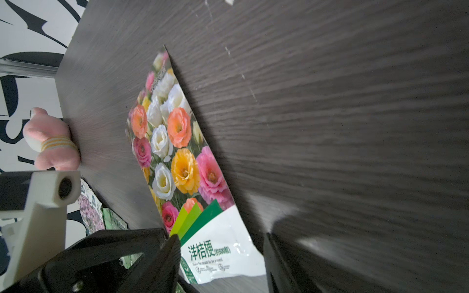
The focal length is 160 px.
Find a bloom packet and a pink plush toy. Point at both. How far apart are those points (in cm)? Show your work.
Bloom packet: pixel (189, 190), depth ≈ 12.7 cm
Pink plush toy: pixel (46, 132), depth ≈ 42.3 cm
Gap across the image ≈ 44.1 cm
Depth gap = 42.3 - 12.7 = 29.6 cm
Straight-line distance = √(gap across the image² + depth gap²) = √(44.1² + 29.6²) = 53.1 cm
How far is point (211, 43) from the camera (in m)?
0.102
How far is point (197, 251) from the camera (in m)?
0.129
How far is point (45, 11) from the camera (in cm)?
30.2
